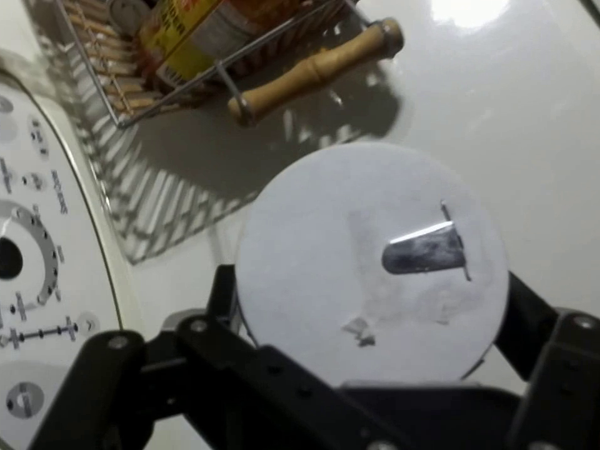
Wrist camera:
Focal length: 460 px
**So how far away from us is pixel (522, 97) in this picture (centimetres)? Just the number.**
37.5

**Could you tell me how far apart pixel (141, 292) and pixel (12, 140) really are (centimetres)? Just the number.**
16.4

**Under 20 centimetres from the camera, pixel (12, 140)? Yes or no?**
no

